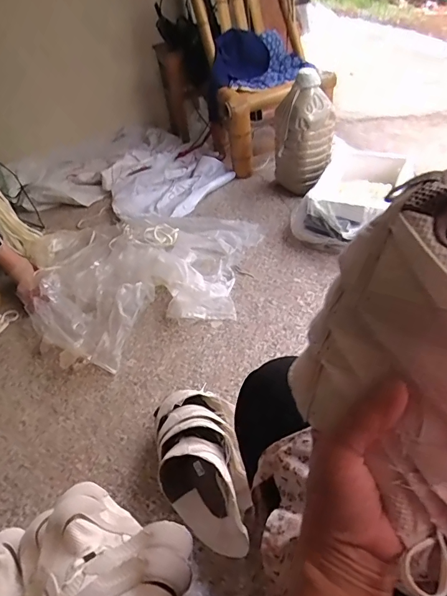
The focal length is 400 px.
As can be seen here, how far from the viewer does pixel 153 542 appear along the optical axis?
1.693 feet

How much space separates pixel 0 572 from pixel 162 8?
6.600 ft

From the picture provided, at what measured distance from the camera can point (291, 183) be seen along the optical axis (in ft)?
5.407

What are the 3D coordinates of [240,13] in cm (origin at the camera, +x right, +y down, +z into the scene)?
(7.0, -115.8, 162.4)

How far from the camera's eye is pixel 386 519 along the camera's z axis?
238 mm

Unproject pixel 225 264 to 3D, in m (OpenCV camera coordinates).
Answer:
(0.007, -0.111, 1.310)

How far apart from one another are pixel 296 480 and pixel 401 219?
25.7 centimetres

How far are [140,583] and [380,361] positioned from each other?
43.6 centimetres

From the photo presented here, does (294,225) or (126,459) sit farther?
(294,225)

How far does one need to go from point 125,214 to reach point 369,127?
1431 millimetres

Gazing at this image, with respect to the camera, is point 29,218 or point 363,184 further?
point 29,218

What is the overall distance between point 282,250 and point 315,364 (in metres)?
1.097

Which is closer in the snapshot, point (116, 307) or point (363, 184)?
point (116, 307)

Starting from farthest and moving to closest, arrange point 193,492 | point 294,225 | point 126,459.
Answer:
1. point 294,225
2. point 126,459
3. point 193,492

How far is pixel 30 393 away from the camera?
1.034 metres

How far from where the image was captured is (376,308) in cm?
22.7

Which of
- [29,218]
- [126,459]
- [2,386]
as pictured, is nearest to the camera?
[126,459]

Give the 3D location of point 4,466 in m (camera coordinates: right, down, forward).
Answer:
(-0.486, 0.374, 0.888)

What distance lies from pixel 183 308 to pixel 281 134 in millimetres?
818

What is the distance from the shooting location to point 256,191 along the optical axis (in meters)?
1.686

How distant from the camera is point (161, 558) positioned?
1.589 feet

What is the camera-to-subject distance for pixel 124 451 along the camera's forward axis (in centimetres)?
87.4

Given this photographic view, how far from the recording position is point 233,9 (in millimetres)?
1634
